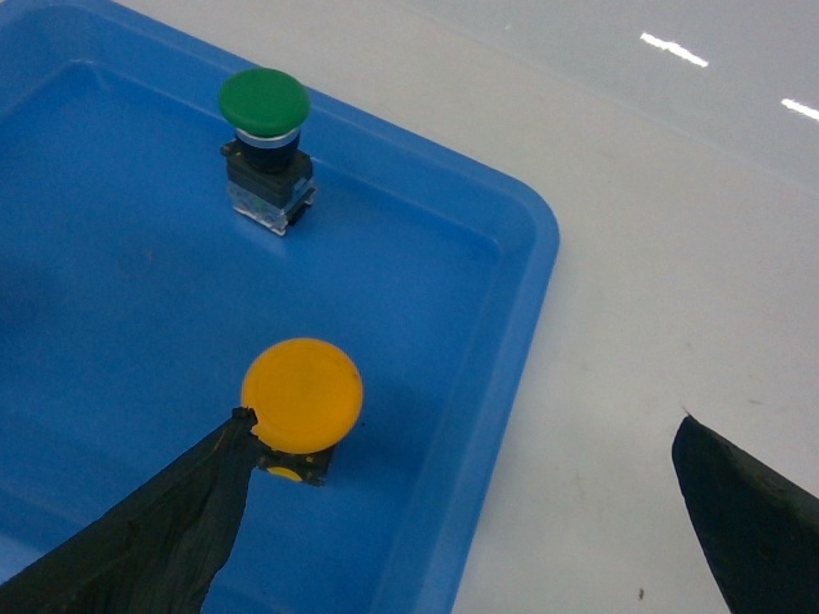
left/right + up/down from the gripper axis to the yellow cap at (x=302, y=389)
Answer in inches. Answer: Shift 1.8 in left and 1.1 in down.
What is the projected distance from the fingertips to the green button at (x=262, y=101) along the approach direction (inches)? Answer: About 6.0 in along the axis.
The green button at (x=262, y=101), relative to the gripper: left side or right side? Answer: The answer is left.
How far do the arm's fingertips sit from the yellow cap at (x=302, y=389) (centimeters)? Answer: It measures 7.5 cm.
